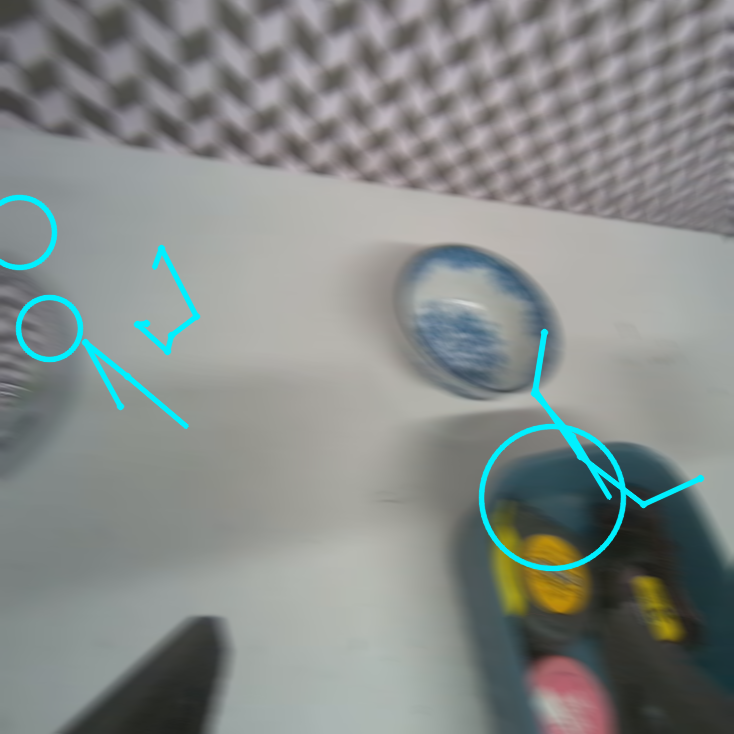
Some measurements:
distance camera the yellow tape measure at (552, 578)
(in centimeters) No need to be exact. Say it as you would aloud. twenty-five centimetres
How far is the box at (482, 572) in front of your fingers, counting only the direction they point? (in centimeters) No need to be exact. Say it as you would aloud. ten centimetres
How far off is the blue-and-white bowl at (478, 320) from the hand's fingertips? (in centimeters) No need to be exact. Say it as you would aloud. twenty-nine centimetres
